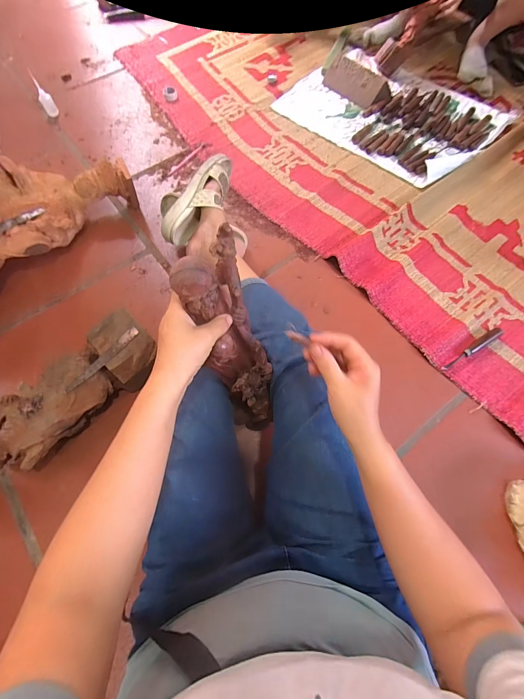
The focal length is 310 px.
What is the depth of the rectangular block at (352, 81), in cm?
104.4
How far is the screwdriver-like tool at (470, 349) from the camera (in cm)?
71.1
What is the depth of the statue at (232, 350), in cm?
44.9
